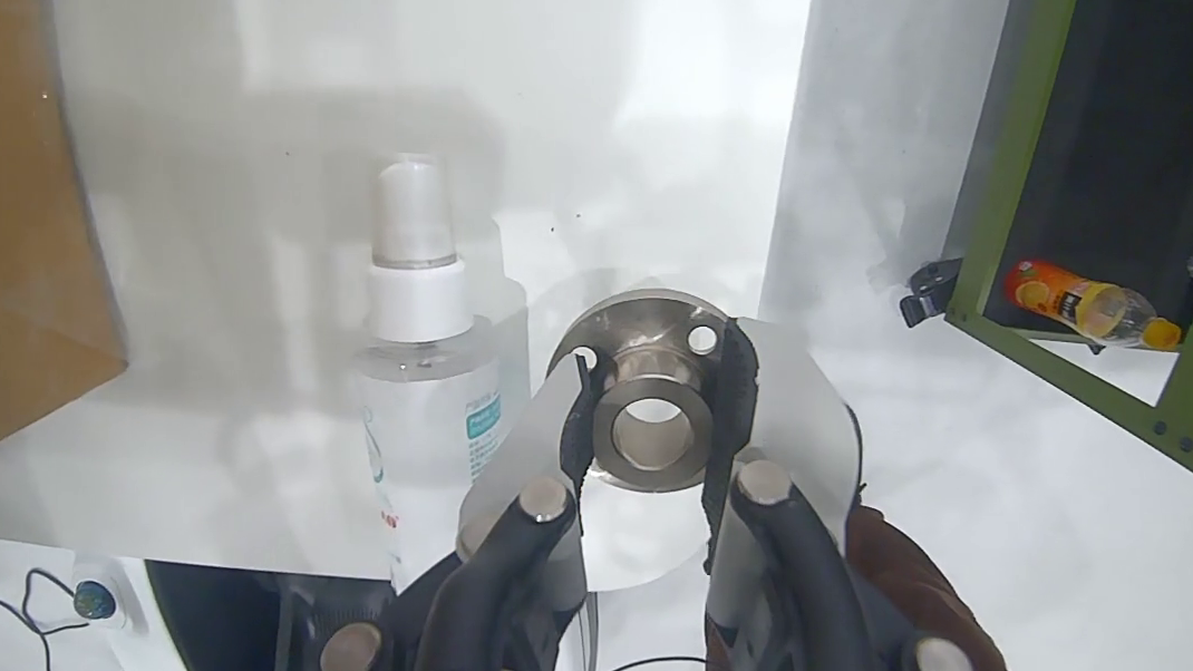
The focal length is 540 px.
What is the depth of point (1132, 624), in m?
1.086
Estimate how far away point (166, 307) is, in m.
0.166
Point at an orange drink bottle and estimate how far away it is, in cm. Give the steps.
Position in the image: (1079, 309)
Endpoints: (1082, 336), (1104, 282)
Apparent size = √((1104 - 1082)² + (336 - 282)²) = 58 px
True size ≈ 6.3 cm
Depth = focal length × true size / apparent size = 540 × 6.3 / 58 = 58.7 cm
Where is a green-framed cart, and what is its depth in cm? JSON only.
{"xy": [1135, 132], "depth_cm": 59.3}
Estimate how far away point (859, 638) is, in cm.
6.6
